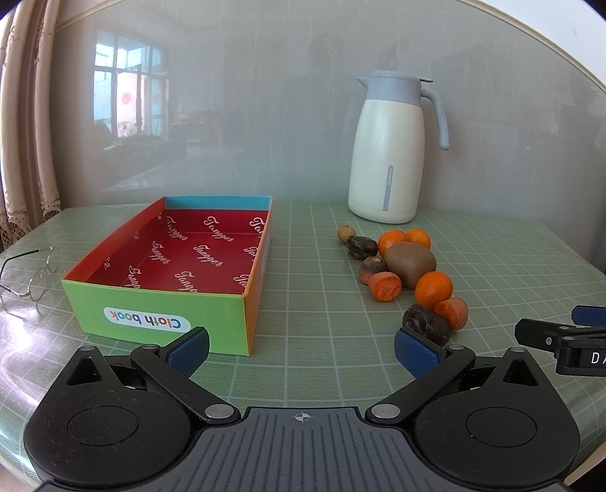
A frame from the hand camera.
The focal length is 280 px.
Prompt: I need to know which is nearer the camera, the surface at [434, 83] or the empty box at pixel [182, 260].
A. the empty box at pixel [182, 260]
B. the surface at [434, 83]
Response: A. the empty box at pixel [182, 260]

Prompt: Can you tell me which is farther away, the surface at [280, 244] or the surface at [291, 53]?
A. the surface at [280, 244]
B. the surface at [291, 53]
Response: B. the surface at [291, 53]

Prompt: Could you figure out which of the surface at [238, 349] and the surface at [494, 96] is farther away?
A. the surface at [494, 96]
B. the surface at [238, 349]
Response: A. the surface at [494, 96]

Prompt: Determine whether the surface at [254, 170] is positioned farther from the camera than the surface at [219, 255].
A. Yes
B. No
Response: A. Yes

